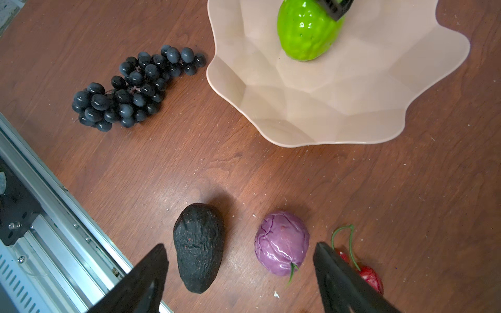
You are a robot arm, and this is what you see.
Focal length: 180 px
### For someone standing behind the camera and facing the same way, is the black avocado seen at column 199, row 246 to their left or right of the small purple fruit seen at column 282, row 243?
left

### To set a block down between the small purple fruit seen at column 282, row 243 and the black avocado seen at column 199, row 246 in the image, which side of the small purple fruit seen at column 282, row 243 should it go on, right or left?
left

